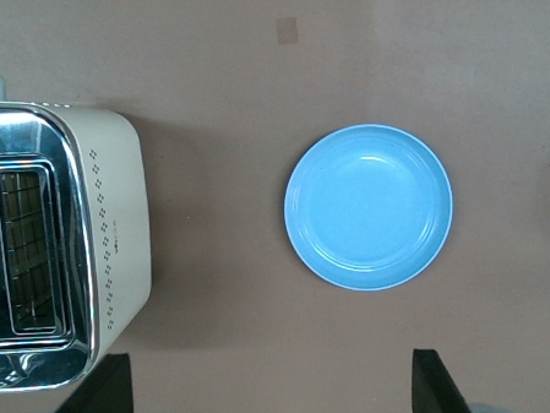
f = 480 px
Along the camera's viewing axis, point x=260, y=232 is 584mm out.
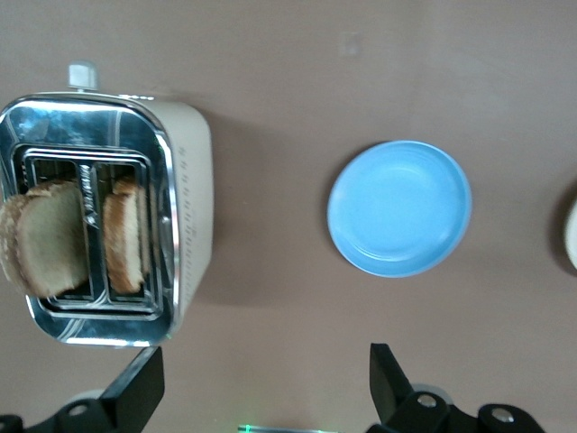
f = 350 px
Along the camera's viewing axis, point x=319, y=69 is 449mm out.
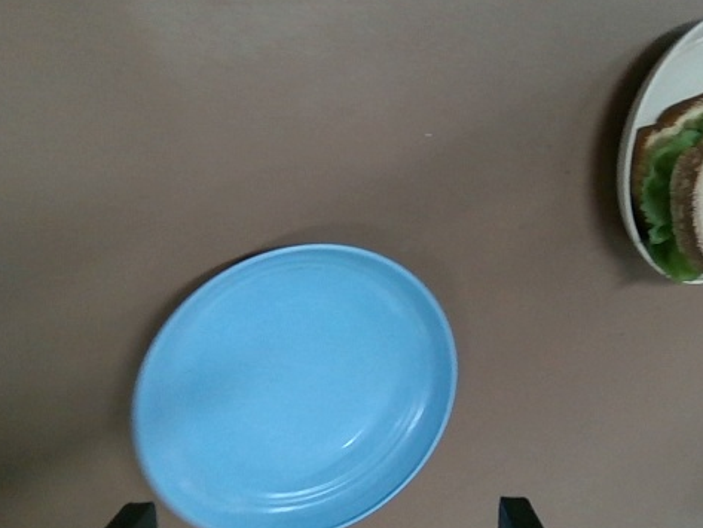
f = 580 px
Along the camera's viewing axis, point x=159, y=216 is 316mm out.
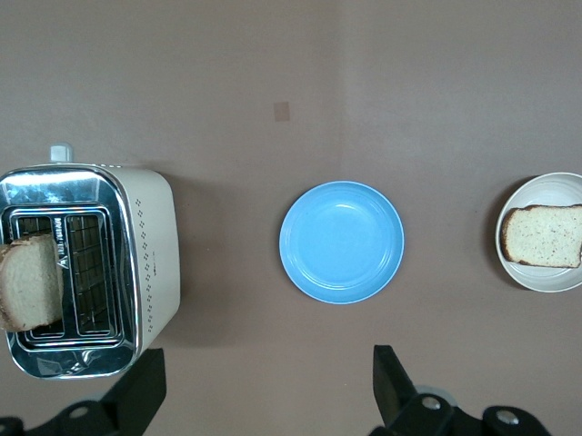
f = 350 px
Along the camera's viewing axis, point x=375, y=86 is 552mm out.
